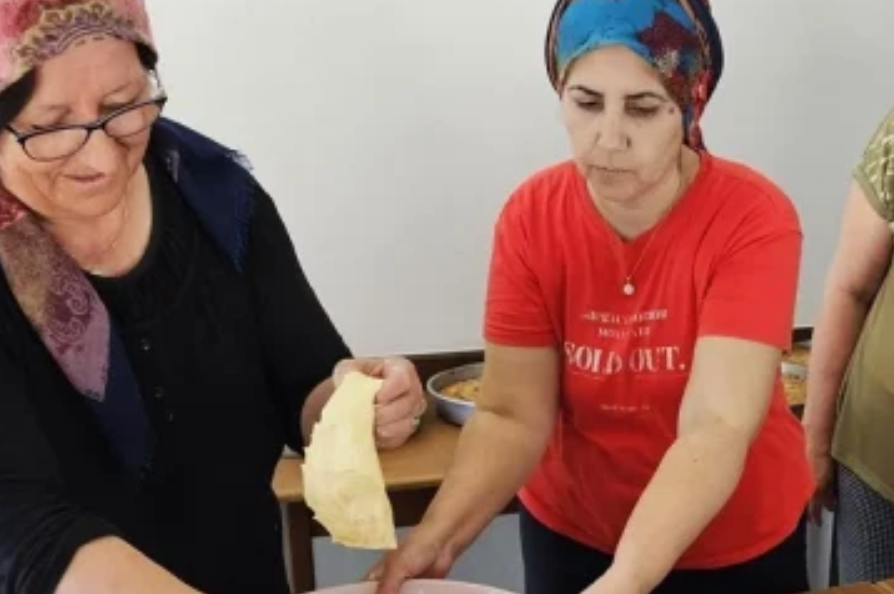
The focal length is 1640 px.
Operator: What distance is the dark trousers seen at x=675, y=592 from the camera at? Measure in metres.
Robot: Approx. 2.36 m
